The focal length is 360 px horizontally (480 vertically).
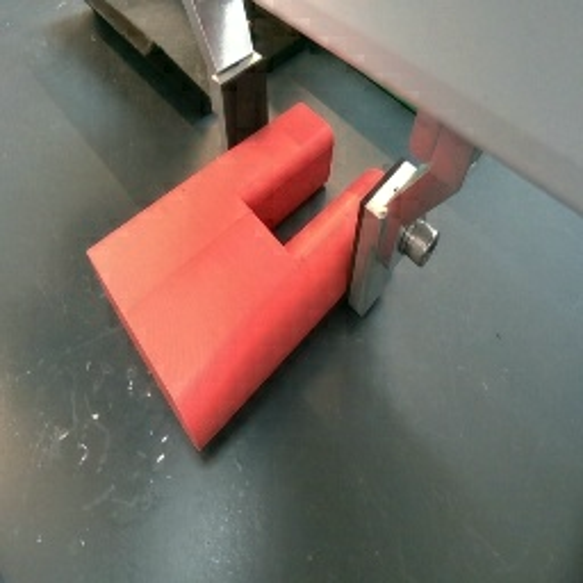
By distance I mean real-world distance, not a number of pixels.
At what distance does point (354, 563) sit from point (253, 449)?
0.038 metres

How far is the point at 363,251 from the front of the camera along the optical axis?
0.397ft

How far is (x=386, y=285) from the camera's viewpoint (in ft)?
0.474

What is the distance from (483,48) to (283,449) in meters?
0.094

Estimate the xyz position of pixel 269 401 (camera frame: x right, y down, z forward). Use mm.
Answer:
(-5, 28, 121)

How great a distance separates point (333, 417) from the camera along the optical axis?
0.393ft

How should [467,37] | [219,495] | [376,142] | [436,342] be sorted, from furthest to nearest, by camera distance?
[376,142]
[436,342]
[219,495]
[467,37]

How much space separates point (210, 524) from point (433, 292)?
0.105 m

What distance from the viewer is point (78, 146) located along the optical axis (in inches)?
6.83

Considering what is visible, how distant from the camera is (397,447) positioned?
116 mm

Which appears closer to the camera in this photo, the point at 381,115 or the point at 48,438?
the point at 48,438

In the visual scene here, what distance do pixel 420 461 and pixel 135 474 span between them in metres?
0.090

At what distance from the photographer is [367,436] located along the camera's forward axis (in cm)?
11.7

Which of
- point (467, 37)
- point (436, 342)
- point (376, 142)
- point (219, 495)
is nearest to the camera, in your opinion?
point (467, 37)

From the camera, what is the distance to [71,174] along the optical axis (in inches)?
6.49

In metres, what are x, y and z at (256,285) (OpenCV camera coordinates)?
(-0.010, -0.001, 0.119)

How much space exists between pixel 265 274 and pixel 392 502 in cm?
6.8

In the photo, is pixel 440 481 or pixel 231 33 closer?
pixel 440 481

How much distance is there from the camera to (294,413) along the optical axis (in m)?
0.120

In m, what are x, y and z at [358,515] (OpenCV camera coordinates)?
(0.022, 0.051, 0.107)

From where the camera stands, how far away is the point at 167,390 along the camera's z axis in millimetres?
104

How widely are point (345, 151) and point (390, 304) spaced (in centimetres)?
7.1
